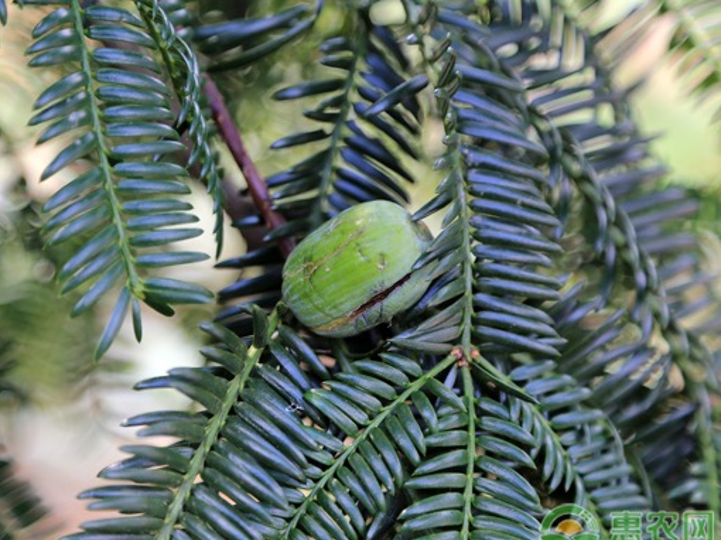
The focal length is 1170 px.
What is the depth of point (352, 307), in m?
0.21
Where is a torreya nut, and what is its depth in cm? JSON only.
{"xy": [356, 270], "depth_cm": 20.4}
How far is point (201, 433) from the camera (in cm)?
19.7
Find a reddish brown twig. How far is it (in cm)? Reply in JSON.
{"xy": [246, 164], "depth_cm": 23.3}
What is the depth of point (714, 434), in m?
0.24
